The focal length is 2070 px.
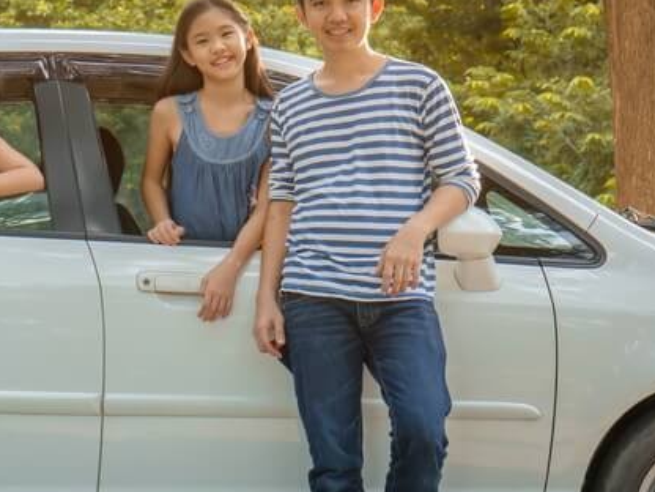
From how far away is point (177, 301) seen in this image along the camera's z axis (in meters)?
5.54

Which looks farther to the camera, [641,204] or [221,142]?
[641,204]

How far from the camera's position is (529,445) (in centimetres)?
567

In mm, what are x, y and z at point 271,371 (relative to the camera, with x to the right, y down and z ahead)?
(-151, 338, 5587)

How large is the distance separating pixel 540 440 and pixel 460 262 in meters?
0.54

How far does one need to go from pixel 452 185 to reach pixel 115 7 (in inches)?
469

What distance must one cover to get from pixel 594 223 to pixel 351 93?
836 mm

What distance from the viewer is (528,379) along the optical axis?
5655 millimetres

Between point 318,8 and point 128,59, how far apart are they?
0.66 m

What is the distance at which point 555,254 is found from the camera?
18.8 ft

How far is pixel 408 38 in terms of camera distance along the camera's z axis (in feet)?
81.0

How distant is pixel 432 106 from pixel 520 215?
0.55 m

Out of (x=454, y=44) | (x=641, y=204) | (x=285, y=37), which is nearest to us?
(x=641, y=204)

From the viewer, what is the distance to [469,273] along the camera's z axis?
18.1 ft

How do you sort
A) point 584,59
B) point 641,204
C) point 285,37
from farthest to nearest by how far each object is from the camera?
1. point 584,59
2. point 285,37
3. point 641,204

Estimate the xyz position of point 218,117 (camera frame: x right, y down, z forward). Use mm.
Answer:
(-302, -354, 5696)

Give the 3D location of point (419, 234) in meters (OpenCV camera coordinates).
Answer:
(0.23, -0.03, 5.25)

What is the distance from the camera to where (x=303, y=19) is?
569 cm

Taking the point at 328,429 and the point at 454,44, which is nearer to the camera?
the point at 328,429

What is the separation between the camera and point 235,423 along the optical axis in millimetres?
5561

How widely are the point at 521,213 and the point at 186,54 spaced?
1.03 m

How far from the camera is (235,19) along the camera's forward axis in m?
5.65
